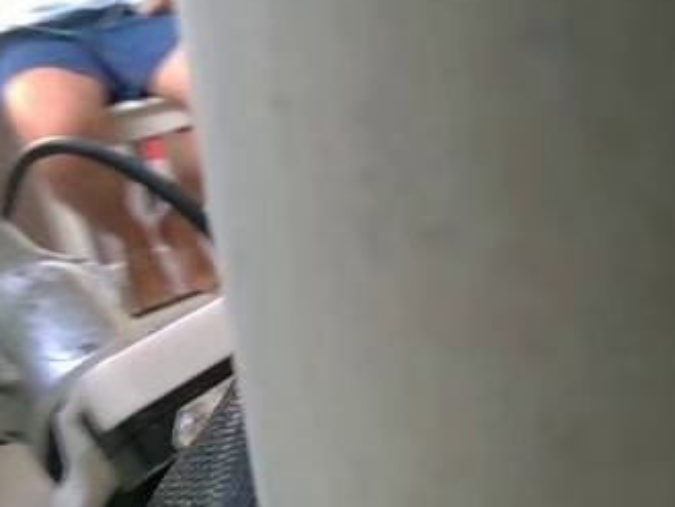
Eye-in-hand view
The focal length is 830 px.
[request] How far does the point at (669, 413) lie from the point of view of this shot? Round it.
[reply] 2 inches
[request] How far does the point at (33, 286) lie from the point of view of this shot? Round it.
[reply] 12 inches
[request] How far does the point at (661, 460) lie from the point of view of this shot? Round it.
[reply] 2 inches
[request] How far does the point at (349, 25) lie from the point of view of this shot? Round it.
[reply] 2 inches
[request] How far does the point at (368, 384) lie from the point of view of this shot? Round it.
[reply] 2 inches
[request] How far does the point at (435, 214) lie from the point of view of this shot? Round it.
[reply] 2 inches
